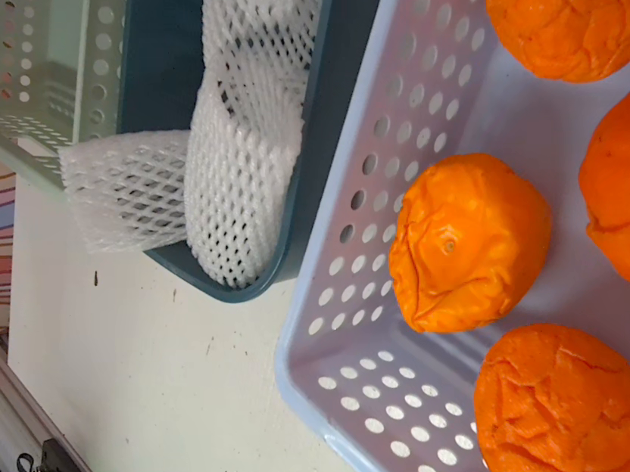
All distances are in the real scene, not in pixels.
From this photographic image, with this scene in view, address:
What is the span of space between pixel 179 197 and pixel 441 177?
0.563 ft

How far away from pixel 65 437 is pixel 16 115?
1.071 feet

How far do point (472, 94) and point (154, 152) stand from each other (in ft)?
0.596

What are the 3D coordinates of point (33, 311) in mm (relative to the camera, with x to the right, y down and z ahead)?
(-322, 86, 639)

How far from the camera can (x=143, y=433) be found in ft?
1.590

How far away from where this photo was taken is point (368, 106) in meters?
0.198

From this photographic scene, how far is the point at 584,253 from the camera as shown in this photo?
0.213m

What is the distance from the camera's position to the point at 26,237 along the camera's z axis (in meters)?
0.644

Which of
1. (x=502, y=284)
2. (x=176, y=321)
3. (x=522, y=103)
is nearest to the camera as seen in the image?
(x=502, y=284)

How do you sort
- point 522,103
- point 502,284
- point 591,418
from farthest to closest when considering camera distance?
point 522,103, point 502,284, point 591,418

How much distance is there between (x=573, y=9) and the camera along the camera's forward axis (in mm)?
167

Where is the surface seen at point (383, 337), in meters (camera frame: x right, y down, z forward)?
(0.039, 0.053, 0.275)

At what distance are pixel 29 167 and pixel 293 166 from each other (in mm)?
264

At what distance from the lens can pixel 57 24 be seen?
1.819 feet

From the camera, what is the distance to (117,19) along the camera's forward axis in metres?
0.360

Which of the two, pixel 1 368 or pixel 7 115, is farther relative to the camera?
pixel 1 368

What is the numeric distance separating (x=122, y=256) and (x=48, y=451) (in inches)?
10.59

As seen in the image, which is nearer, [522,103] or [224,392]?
[522,103]

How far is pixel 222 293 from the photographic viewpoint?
0.287 metres

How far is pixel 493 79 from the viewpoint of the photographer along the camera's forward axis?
0.784 feet

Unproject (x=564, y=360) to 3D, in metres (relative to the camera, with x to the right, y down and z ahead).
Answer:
(0.092, 0.043, 0.173)

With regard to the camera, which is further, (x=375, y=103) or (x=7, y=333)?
(x=7, y=333)

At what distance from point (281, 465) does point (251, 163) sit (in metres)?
0.223
